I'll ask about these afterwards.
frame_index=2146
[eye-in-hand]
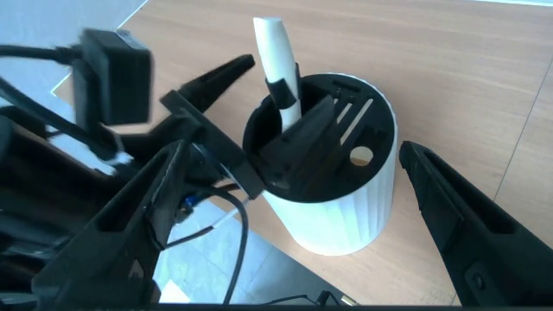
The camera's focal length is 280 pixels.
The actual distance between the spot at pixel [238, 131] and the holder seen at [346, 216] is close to 350 millimeters.
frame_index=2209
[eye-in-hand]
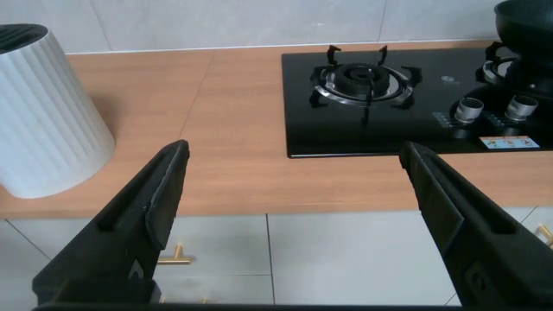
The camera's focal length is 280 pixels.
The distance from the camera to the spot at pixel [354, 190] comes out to 414 millimeters.
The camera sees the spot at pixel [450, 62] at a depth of 673 millimeters.
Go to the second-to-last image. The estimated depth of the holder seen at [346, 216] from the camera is 285 millimeters.
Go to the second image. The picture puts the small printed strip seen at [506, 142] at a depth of 479 millimeters.
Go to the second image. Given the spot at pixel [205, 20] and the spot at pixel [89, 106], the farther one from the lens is the spot at pixel [205, 20].
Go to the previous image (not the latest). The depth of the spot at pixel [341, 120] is 287 millimeters.
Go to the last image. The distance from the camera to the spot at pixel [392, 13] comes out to 763 millimeters.
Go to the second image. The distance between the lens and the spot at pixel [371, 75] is 597 millimeters.
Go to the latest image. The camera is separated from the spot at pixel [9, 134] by 343 millimeters.
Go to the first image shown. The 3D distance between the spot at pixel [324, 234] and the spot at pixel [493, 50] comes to 454 millimeters.
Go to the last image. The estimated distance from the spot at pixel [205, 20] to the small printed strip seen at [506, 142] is 744 millimeters.
